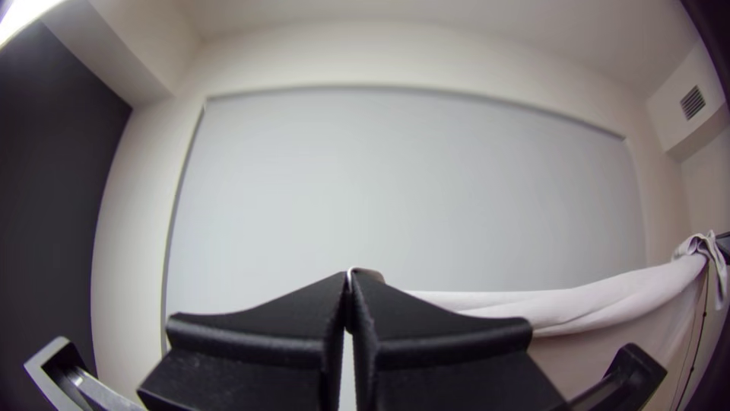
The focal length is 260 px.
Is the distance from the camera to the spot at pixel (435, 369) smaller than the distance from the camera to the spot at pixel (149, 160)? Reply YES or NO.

YES

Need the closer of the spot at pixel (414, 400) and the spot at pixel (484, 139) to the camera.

The nearer one is the spot at pixel (414, 400).

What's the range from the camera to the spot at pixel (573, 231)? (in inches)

That's 22.6 inches.

